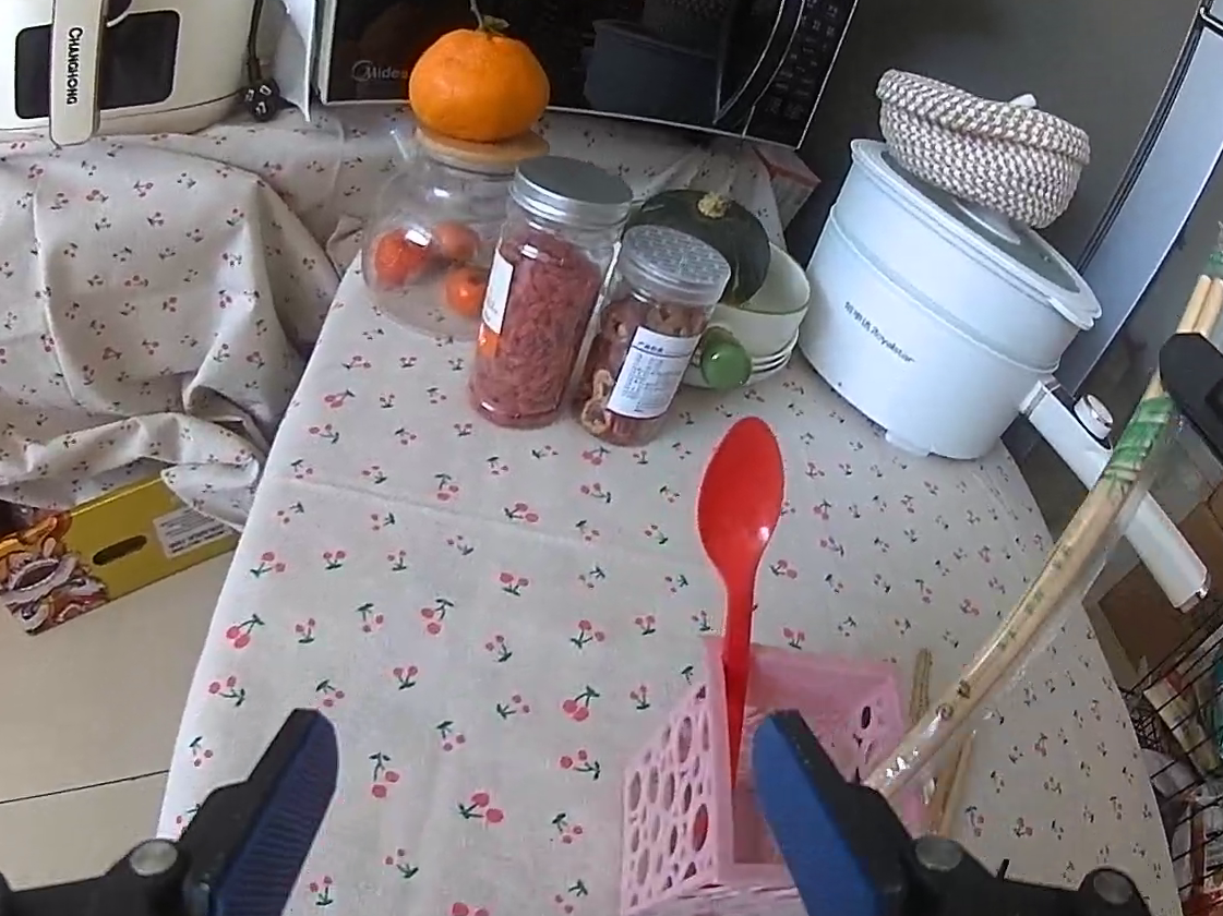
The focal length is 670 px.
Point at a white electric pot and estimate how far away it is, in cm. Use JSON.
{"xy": [933, 321], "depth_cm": 37.9}
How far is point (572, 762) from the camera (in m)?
0.269
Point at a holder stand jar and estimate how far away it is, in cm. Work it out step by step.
Pixel: (546, 299)
Opposite edges: (490, 278), (594, 309)
Size in pixels = √((594 - 490)² + (309 - 278)²) = 109 px
True size ≈ 5.4 cm
Depth = focal length · true size / size in pixels = 670 · 5.4 / 109 = 33.2 cm
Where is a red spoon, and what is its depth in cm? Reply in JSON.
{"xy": [739, 517], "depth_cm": 18.5}
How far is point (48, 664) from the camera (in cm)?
52.1
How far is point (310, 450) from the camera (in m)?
0.336
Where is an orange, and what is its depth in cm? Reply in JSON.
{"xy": [477, 86], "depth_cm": 30.6}
